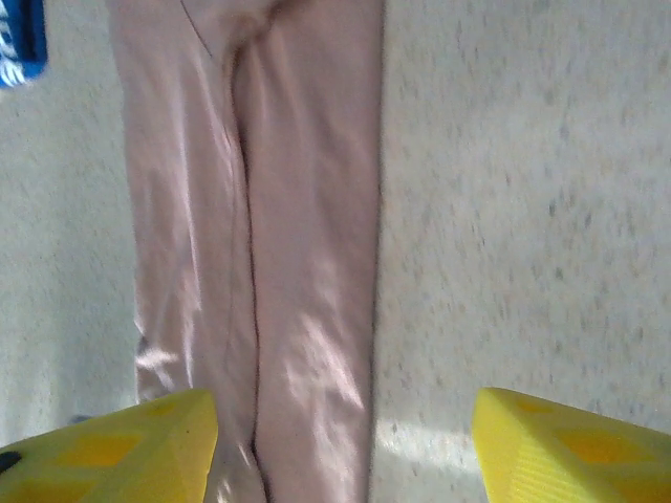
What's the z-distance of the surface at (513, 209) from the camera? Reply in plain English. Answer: The depth of the surface at (513, 209) is 205 millimeters.
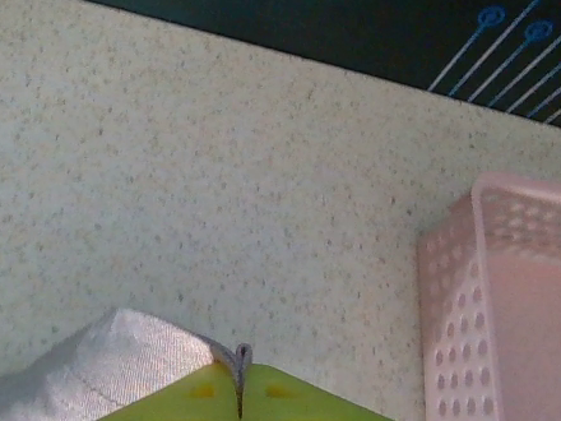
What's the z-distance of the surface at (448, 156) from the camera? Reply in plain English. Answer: The depth of the surface at (448, 156) is 415 millimeters.
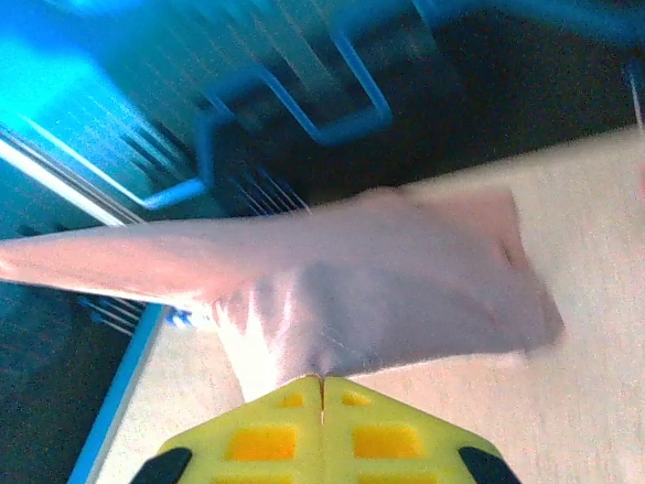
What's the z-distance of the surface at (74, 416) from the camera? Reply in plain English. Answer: The depth of the surface at (74, 416) is 831 millimeters.
